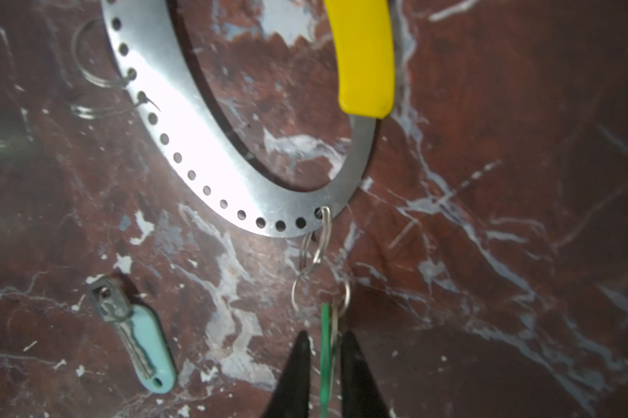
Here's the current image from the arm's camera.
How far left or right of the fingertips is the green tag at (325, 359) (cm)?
right: 0.2 cm
